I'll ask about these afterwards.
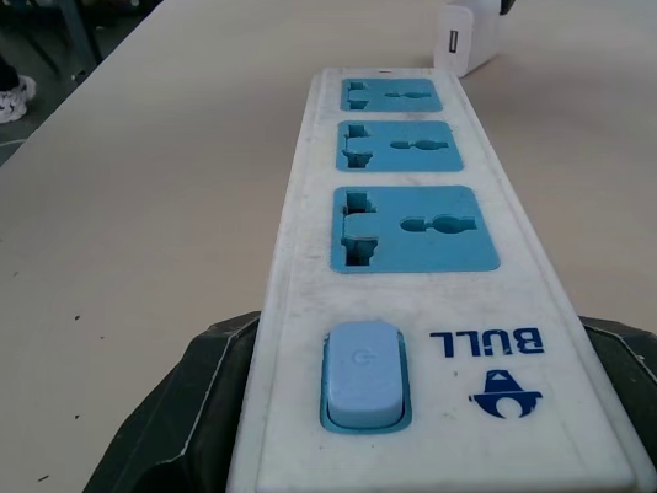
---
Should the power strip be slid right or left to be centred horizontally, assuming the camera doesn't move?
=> left
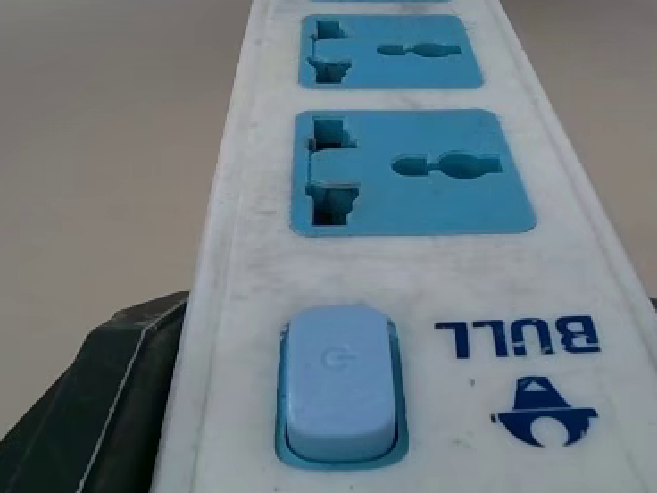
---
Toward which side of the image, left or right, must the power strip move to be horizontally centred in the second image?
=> left
